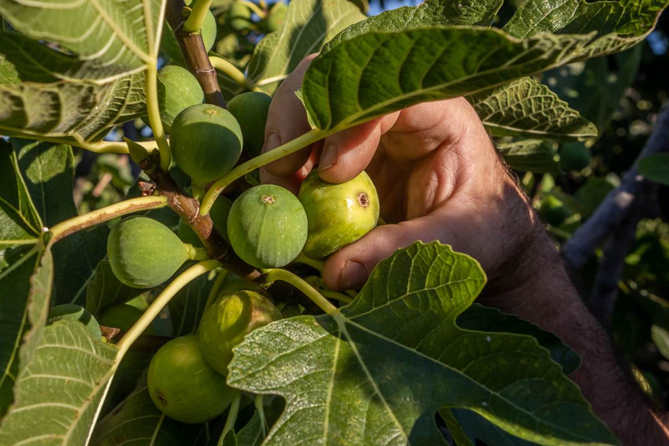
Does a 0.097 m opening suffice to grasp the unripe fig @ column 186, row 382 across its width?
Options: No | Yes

Yes

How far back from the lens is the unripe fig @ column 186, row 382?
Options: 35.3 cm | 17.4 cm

35.3 cm

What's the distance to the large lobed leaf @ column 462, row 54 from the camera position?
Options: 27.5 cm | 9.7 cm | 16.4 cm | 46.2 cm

27.5 cm

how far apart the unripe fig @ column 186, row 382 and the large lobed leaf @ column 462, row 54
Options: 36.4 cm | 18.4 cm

18.4 cm

